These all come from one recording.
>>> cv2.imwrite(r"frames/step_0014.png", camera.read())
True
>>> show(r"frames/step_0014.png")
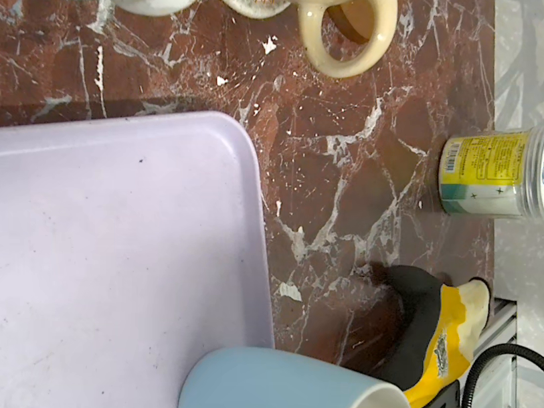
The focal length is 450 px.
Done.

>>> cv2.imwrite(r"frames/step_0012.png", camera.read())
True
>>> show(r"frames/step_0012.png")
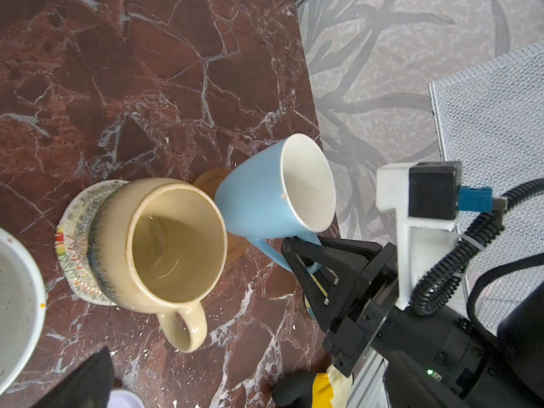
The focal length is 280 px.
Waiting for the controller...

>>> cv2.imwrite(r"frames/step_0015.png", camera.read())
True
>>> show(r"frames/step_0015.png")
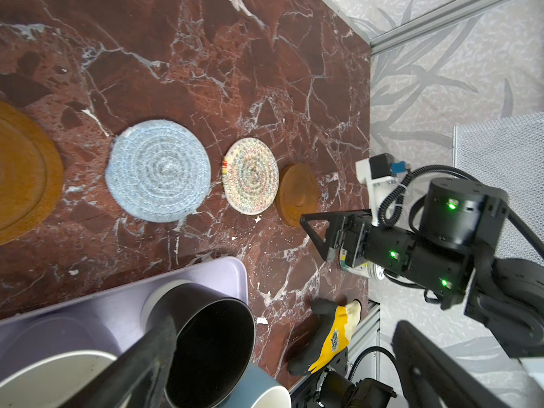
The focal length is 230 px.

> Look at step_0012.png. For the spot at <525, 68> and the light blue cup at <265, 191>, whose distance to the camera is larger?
The spot at <525, 68>
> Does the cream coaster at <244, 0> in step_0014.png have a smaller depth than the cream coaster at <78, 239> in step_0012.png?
Nope
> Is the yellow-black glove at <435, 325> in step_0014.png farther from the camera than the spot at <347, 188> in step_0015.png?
Nope
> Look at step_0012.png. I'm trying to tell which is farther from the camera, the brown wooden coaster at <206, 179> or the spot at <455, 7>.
The spot at <455, 7>
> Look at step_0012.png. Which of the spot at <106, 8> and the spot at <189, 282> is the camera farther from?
The spot at <106, 8>
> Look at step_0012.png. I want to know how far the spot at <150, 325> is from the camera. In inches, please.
About 10.7 in
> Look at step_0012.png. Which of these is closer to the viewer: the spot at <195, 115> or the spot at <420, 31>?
The spot at <195, 115>
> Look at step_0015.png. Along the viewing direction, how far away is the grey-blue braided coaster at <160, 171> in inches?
About 10.2 in
